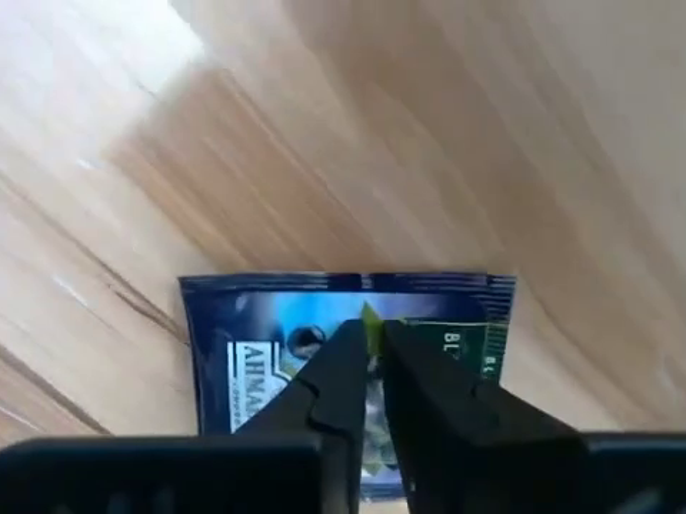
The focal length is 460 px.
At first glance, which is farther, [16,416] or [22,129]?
[16,416]

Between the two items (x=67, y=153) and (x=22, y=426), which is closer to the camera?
(x=67, y=153)

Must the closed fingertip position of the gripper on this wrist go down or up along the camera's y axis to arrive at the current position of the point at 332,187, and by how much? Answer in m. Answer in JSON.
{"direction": "up", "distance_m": 0.033}

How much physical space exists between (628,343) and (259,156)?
9.5cm

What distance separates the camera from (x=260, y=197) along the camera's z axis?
9.9cm

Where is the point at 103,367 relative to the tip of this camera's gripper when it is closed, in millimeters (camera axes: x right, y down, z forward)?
(-69, 9, 5)

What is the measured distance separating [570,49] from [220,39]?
67 millimetres

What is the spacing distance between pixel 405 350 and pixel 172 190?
0.059 m

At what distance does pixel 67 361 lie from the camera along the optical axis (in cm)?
11.4

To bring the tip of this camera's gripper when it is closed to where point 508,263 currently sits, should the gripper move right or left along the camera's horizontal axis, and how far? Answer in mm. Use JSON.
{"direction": "right", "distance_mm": 27}

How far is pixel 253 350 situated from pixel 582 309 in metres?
0.075

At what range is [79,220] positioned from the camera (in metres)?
0.101

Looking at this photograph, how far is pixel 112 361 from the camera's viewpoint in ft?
0.373

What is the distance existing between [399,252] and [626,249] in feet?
0.163

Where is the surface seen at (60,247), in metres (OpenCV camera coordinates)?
(-0.064, -0.002, 0.103)

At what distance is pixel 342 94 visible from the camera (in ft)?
0.300

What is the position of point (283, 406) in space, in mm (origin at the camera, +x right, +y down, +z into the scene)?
(-8, 21, 65)

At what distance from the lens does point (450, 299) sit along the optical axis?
0.333ft

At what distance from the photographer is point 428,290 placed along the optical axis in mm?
101

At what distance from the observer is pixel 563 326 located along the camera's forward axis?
0.108m

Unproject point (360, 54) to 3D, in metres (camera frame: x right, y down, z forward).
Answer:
(0.003, -0.039, 0.089)

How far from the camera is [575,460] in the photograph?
0.037m

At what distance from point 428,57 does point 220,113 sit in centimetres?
4.2

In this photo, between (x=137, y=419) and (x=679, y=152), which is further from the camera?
(x=137, y=419)

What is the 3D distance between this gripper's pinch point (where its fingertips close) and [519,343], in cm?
3.2
